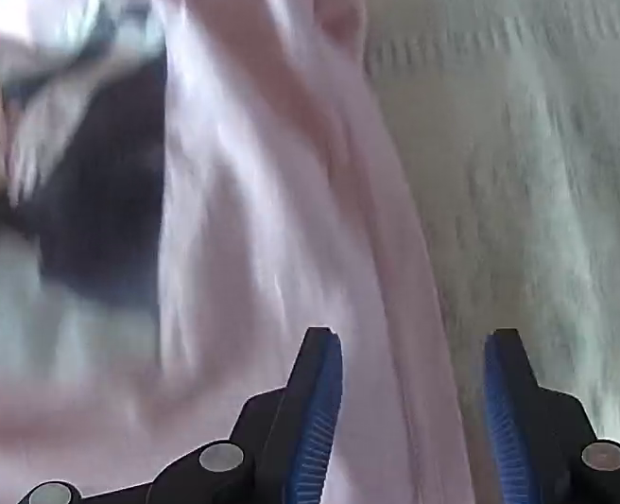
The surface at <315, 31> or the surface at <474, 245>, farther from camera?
the surface at <315, 31>
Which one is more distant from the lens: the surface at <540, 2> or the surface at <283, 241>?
the surface at <540, 2>
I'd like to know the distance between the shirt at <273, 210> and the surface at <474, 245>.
6.5cm
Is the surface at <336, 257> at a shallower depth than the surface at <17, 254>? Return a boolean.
true
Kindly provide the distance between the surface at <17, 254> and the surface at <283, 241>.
12.5cm
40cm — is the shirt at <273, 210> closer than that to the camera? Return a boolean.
true
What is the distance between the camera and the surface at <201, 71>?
21.7cm
